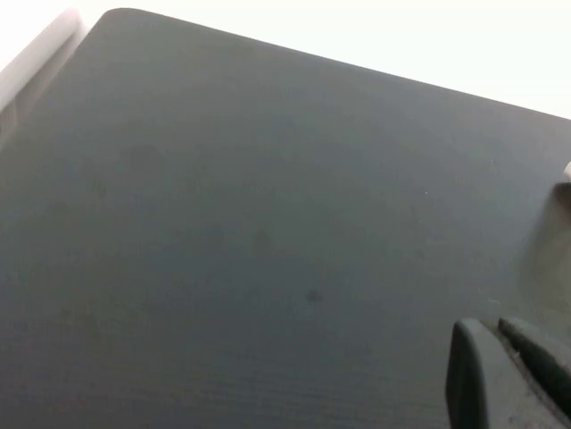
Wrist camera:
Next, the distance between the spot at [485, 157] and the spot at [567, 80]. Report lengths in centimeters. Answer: 21
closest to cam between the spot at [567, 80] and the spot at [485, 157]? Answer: spot at [485, 157]
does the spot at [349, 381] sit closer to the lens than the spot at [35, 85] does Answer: yes
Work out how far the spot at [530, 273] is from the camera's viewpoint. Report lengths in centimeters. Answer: 36
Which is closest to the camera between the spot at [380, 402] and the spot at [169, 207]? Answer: spot at [380, 402]
